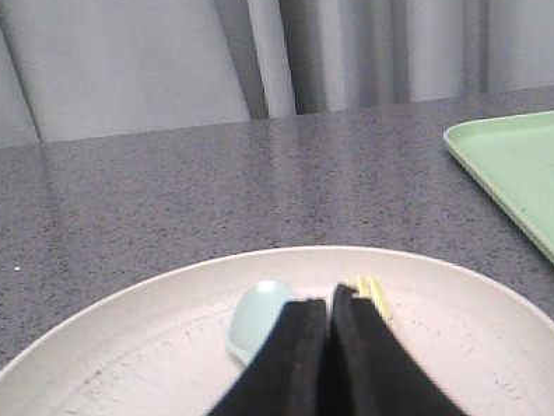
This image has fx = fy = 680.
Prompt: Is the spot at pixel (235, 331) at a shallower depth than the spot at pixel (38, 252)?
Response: Yep

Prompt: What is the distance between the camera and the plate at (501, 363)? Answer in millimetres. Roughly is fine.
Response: 249

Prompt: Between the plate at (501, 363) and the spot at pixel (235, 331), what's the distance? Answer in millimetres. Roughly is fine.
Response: 107

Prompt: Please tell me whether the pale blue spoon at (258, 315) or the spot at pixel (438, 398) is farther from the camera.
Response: pale blue spoon at (258, 315)

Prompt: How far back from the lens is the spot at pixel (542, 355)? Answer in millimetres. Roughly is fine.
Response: 234

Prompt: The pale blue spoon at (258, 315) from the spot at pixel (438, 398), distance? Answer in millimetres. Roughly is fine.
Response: 211

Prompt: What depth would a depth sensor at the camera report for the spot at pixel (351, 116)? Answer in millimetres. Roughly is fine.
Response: 630

